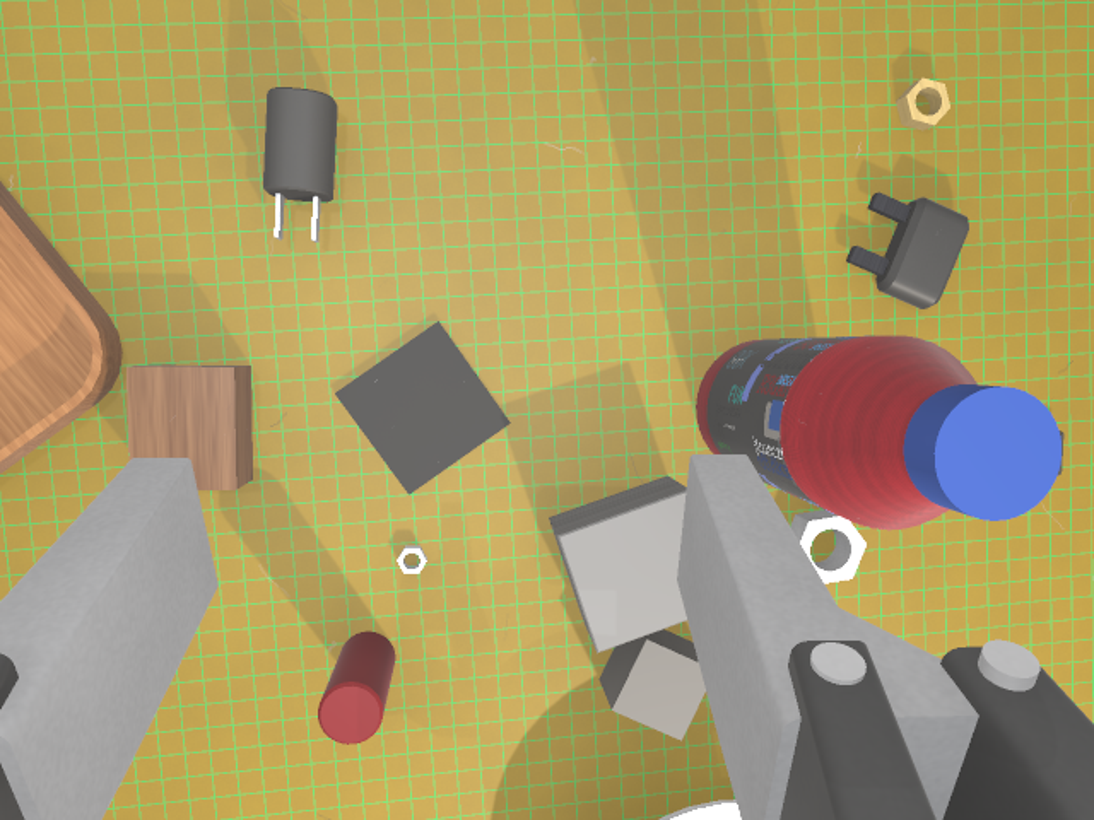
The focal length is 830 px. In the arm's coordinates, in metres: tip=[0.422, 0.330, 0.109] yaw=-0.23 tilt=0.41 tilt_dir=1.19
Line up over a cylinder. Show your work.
Cylinder: pixel (358, 689)
Spot straight below the gripper: (458, 410)
Error right in the picture ≈ -0.033 m
Error up in the picture ≈ -0.087 m
Picture right, in the arm's axes = (cos(yaw), sin(yaw)) = (cos(-0.23), sin(-0.23)) = (0.974, -0.228)
Picture up, in the arm's axes = (-sin(yaw), cos(yaw)) = (0.228, 0.974)
Move = error right · picture right + error up · picture up = -0.033 · (0.974, -0.228) + (-0.087) · (0.228, 0.974) = (-0.052, -0.077) m
New position = tip + move = (0.422, 0.330) + (-0.052, -0.077) = (0.370, 0.253) m
Length of the move = √((-0.052)² + (-0.077)²) = 0.093 m
Already lined up (within 0.02 m)? 0.093 ≥ 0.02, so no
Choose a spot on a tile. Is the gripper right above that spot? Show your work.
Tile: pixel (423, 407)
Spot straight below the gripper: (458, 410)
Error right in the picture ≈ -0.014 m
Error up in the picture ≈ 0.001 m
Picture right, in the arm's axes = (cos(yaw), sin(yaw)) = (cos(-0.23), sin(-0.23)) = (0.974, -0.228)
Picture up, in the arm's axes = (-sin(yaw), cos(yaw)) = (0.228, 0.974)
Move = error right · picture right + error up · picture up = -0.014 · (0.974, -0.228) + 0.001 · (0.228, 0.974) = (-0.013, 0.004) m
New position = tip + move = (0.422, 0.330) + (-0.013, 0.004) = (0.409, 0.334) m
Length of the move = √((-0.013)² + 0.004²) = 0.014 m
Lined up (within 0.02 m)? 0.014 < 0.02, so yes
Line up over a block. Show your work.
Block: pixel (626, 561)
Spot straight below the gripper: (458, 410)
Error right in the picture ≈ 0.058 m
Error up in the picture ≈ -0.052 m
Picture right, in the arm's axes = (cos(yaw), sin(yaw)) = (cos(-0.23), sin(-0.23)) = (0.974, -0.228)
Picture up, in the arm's axes = (-sin(yaw), cos(yaw)) = (0.228, 0.974)
Move = error right · picture right + error up · picture up = 0.058 · (0.974, -0.228) + (-0.052) · (0.228, 0.974) = (0.045, -0.064) m
New position = tip + move = (0.422, 0.330) + (0.045, -0.064) = (0.467, 0.266) m
Length of the move = √(0.045² + (-0.064)²) = 0.078 m
Already lined up (within 0.02 m)? 0.078 ≥ 0.02, so no
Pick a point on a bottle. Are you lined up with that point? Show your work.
Bottle: pixel (879, 429)
Spot straight below the gripper: (458, 410)
Error right in the picture ≈ 0.104 m
Error up in the picture ≈ 0.003 m
Picture right, in the arm's axes = (cos(yaw), sin(yaw)) = (cos(-0.23), sin(-0.23)) = (0.974, -0.228)
Picture up, in the arm's axes = (-sin(yaw), cos(yaw)) = (0.228, 0.974)
Move = error right · picture right + error up · picture up = 0.104 · (0.974, -0.228) + 0.003 · (0.228, 0.974) = (0.102, -0.021) m
New position = tip + move = (0.422, 0.330) + (0.102, -0.021) = (0.524, 0.309) m
Length of the move = √(0.102² + (-0.021)²) = 0.104 m
Lined up (within 0.02 m)? 0.104 ≥ 0.02, so no
